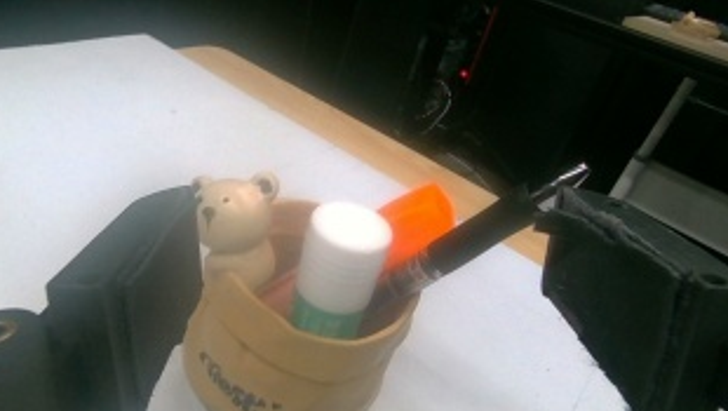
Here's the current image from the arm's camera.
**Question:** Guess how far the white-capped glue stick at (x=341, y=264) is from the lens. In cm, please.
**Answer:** 15.0 centimeters

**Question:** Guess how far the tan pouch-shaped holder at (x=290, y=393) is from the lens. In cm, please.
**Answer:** 17.0 centimeters

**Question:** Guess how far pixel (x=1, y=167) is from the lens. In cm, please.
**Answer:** 29.8 centimeters

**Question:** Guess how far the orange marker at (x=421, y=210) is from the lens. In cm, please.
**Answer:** 17.8 centimeters

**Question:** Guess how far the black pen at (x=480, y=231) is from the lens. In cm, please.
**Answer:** 15.7 centimeters

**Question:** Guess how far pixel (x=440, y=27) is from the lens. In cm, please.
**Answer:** 180.0 centimeters

